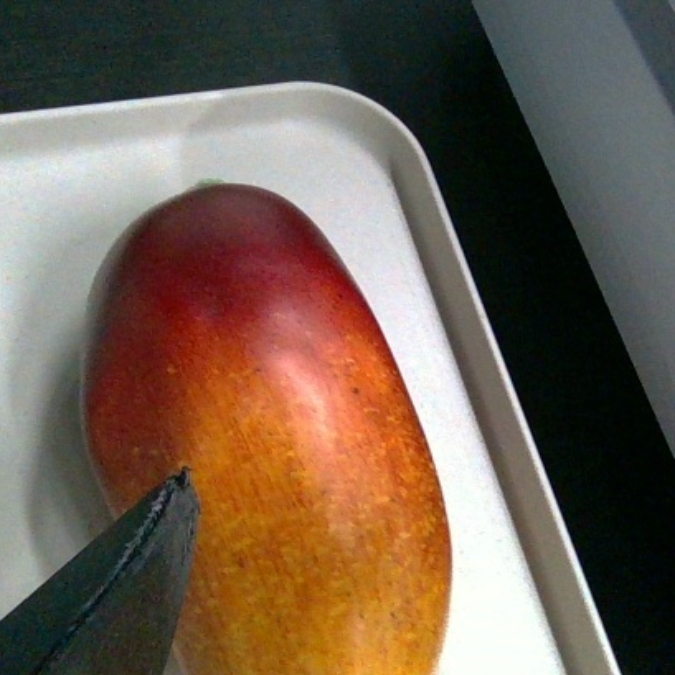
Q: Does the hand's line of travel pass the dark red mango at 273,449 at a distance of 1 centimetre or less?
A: No
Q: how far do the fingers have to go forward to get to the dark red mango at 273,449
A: Roughly 0.9 centimetres
